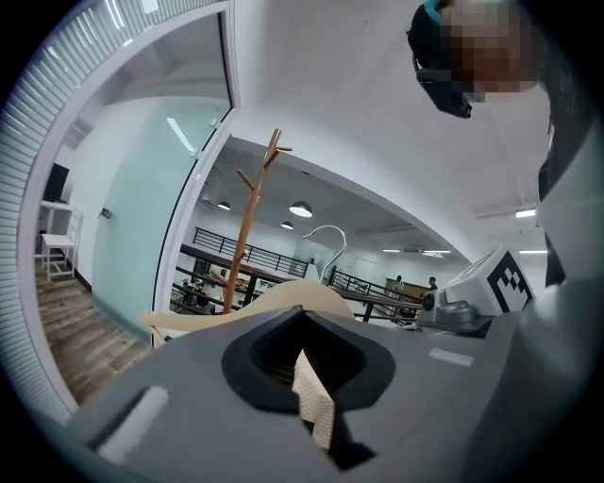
Report the point-to-point distance between the coat rack at pixel (245, 226) and the point at (386, 208). (in centimeters)
190
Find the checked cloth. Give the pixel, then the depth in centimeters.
Not in the image.
